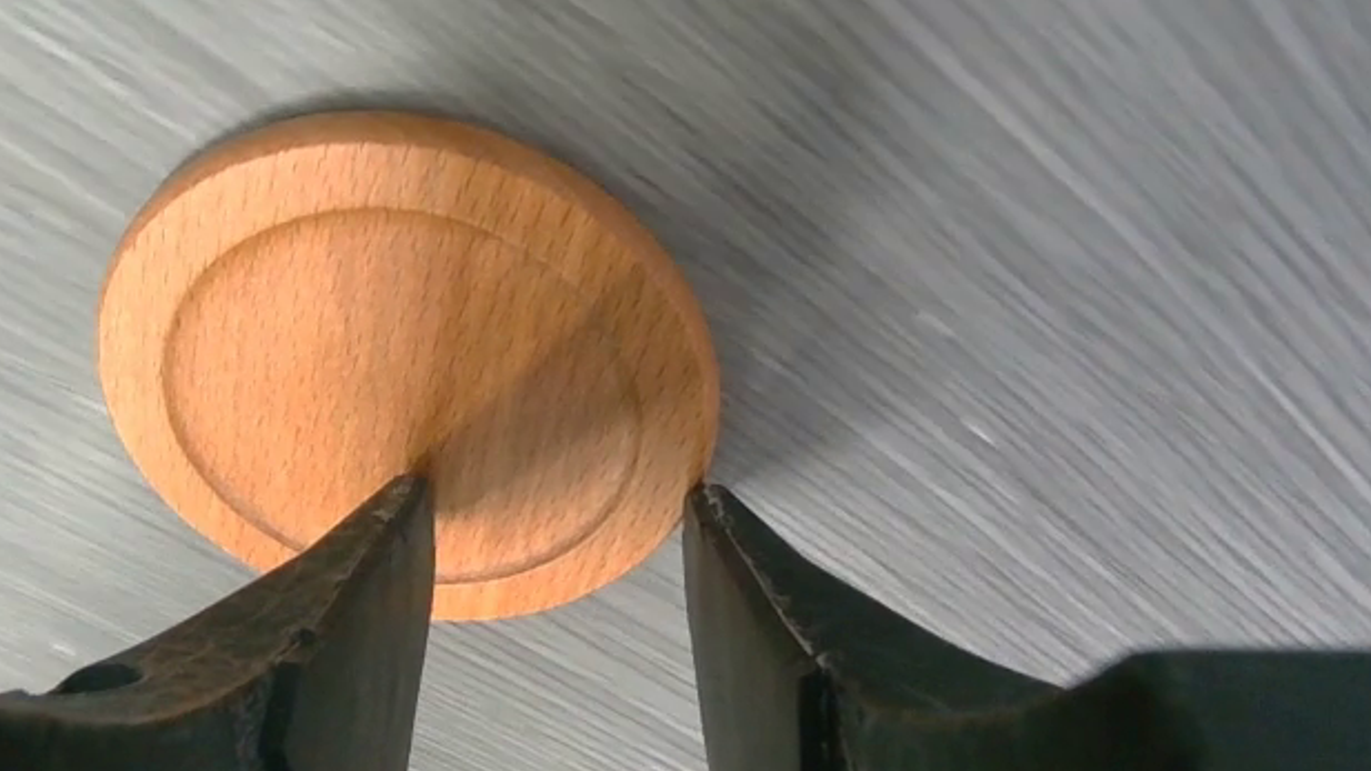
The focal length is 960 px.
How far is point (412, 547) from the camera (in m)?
0.125
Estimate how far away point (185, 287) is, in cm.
12.7
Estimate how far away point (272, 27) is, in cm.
11.4
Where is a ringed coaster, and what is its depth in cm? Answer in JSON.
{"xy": [401, 305], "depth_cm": 12.8}
